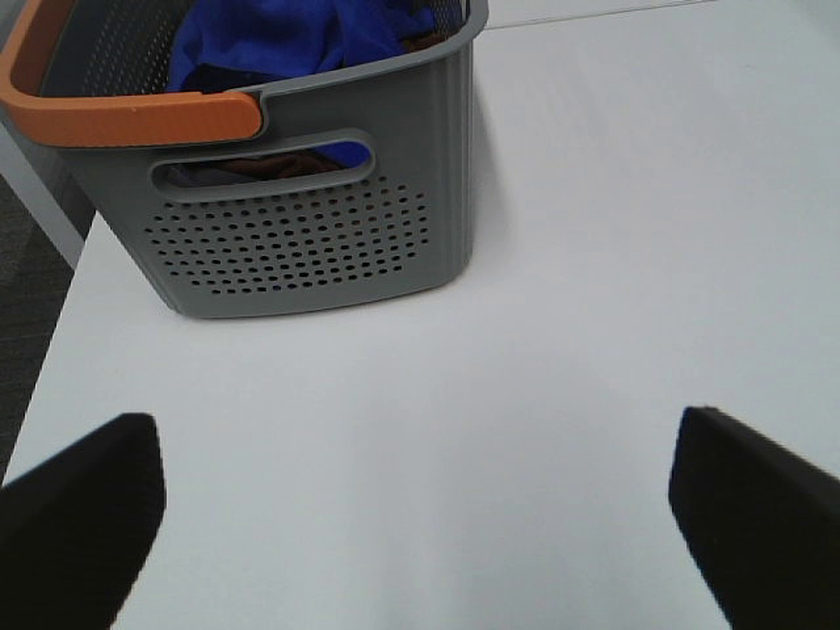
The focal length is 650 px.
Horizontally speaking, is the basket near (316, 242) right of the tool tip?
No
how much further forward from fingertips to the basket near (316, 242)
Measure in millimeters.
288mm
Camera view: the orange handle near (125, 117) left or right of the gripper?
Left
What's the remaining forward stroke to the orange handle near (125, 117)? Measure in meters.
0.221m
